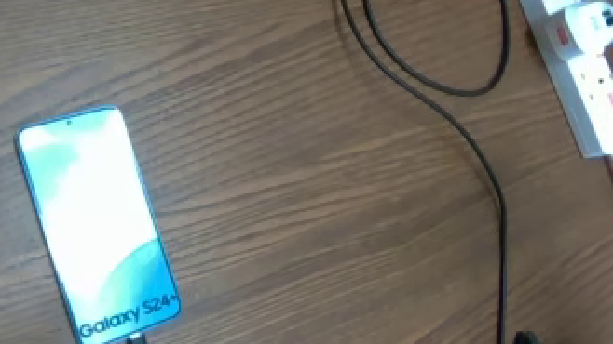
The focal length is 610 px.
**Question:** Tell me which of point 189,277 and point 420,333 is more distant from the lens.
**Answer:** point 420,333

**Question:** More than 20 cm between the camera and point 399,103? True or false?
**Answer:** true

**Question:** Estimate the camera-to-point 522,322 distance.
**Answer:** 58.3 cm

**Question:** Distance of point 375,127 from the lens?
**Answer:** 54.0 cm

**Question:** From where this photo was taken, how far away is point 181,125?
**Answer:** 45.3 cm

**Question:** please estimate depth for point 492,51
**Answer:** 62.6 cm

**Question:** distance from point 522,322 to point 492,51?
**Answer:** 26.0 cm

